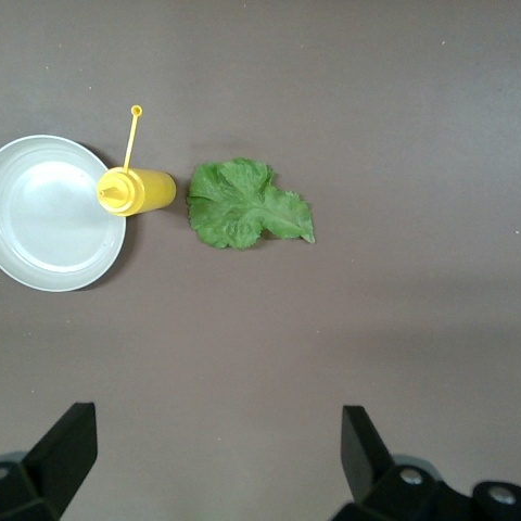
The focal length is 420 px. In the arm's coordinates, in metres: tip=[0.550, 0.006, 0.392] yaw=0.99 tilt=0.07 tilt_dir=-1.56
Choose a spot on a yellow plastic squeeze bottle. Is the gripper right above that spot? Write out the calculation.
Yellow plastic squeeze bottle: at (128, 192)
Going straight down, the gripper lands at: (256, 262)
Error right in the image: about -0.111 m
Error up in the image: about 0.090 m
Image right, in the arm's axes = (cos(yaw), sin(yaw)) = (cos(0.99), sin(0.99)) = (0.549, 0.836)
Image up, in the arm's axes = (-sin(yaw), cos(yaw)) = (-0.836, 0.549)
Move = error right * image right + error up * image up = -0.111 * (0.549, 0.836) + 0.090 * (-0.836, 0.549) = (-0.136, -0.043) m
Goal = tip + move = (0.550, 0.006) + (-0.136, -0.043) = (0.414, -0.037) m
Distance to move = sqrt((-0.136)^2 + (-0.043)^2) = 0.143 m
Lined up (within 0.02 m)? 0.143 >= 0.02, so no
